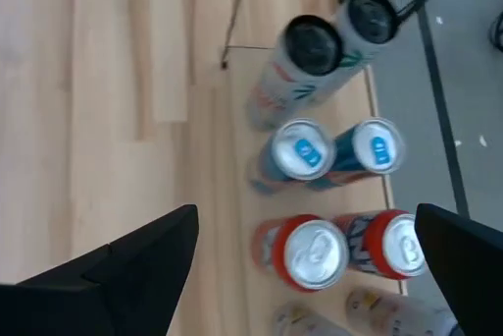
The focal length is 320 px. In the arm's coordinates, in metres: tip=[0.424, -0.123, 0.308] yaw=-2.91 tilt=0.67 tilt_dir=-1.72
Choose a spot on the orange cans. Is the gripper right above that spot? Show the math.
Orange cans: at (303, 252)
Where the gripper would land: (216, 236)
Gap right in the image ≈ 0.054 m
Gap up in the image ≈ -0.016 m
Image right, in the arm's axes = (cos(yaw), sin(yaw)) = (cos(-2.91), sin(-2.91)) = (-0.973, -0.230)
Image up, in the arm's axes = (-sin(yaw), cos(yaw)) = (0.230, -0.973)
Move = gap right × image right + gap up × image up = 0.054 × (-0.973, -0.230) + (-0.016) × (0.230, -0.973) = (-0.056, 0.003) m
Target = tip + move = (0.424, -0.123) + (-0.056, 0.003) = (0.368, -0.120) m
Distance to move = √((-0.056)² + 0.003²) = 0.056 m
Lined up (within 0.02 m)? 0.056 ≥ 0.02, so no
